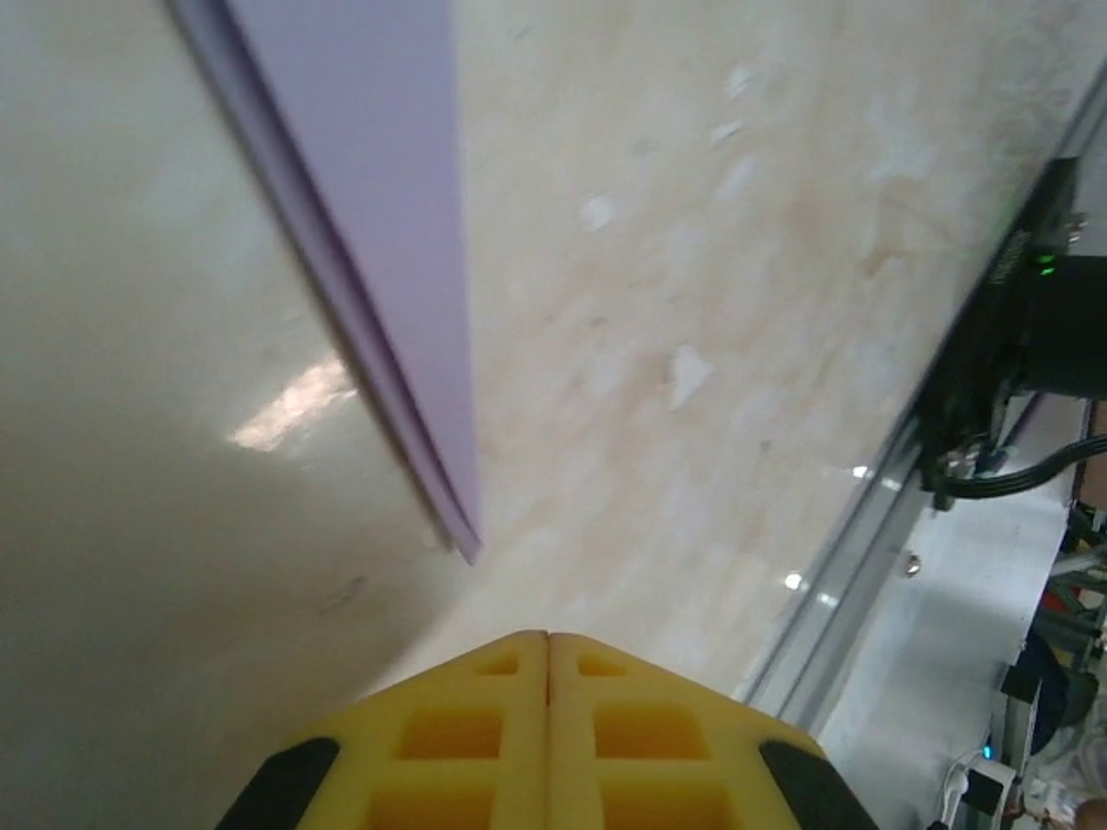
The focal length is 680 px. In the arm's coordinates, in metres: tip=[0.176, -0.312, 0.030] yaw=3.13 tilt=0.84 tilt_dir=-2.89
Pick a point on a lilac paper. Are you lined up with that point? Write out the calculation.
Lilac paper: pixel (336, 87)
Spot straight below the gripper: (462, 620)
Offset right in the picture ≈ -0.017 m
Offset up in the picture ≈ 0.073 m
Picture right, in the arm's axes = (cos(yaw), sin(yaw)) = (cos(3.13), sin(3.13)) = (-1.000, 0.012)
Picture up, in the arm's axes = (-sin(yaw), cos(yaw)) = (-0.012, -1.000)
Move = offset right · picture right + offset up · picture up = -0.017 · (-1.000, 0.012) + 0.073 · (-0.012, -1.000) = (0.016, -0.073) m
New position = tip + move = (0.176, -0.312) + (0.016, -0.073) = (0.192, -0.385) m
Length of the move = √(0.016² + (-0.073)²) = 0.075 m
Lined up (within 0.02 m)? 0.075 ≥ 0.02, so no
